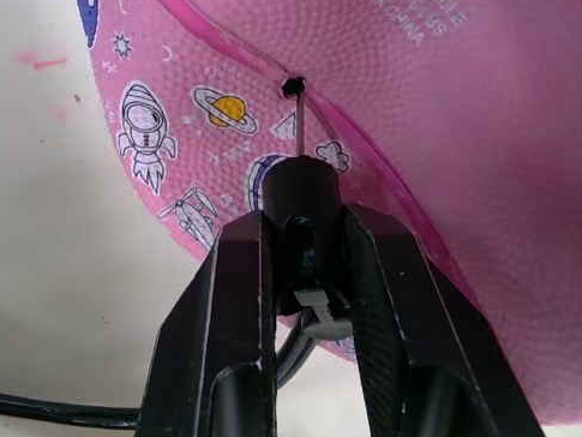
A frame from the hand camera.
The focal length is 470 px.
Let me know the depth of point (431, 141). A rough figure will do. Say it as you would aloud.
Ten centimetres.

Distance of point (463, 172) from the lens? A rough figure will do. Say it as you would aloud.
Ten centimetres.

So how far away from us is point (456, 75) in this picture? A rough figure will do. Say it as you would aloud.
Nine centimetres.

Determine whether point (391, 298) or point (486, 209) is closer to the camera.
Point (391, 298).

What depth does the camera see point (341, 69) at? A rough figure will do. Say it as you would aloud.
Ten centimetres.

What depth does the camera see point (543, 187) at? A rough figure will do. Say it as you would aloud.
Nine centimetres.

